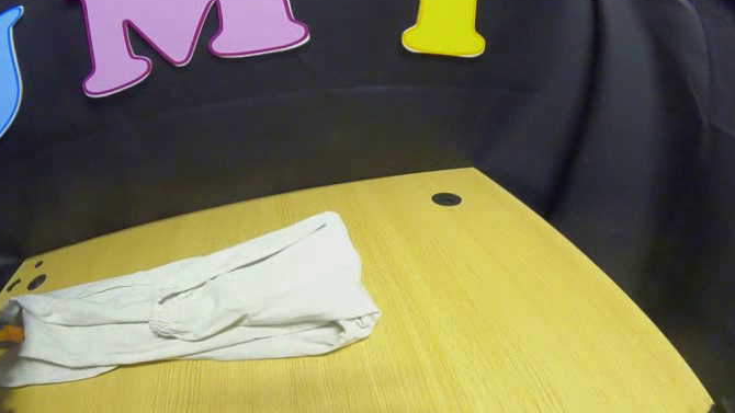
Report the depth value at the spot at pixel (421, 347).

I'd say 34.8 cm.

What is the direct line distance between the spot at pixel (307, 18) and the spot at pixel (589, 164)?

~66.6 cm

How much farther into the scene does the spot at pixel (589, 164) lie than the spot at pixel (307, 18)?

The spot at pixel (589, 164) is 22.4 cm farther back.

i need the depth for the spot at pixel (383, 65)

The spot at pixel (383, 65) sits about 56.8 cm away.

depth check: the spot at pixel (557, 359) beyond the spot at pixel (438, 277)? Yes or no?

no

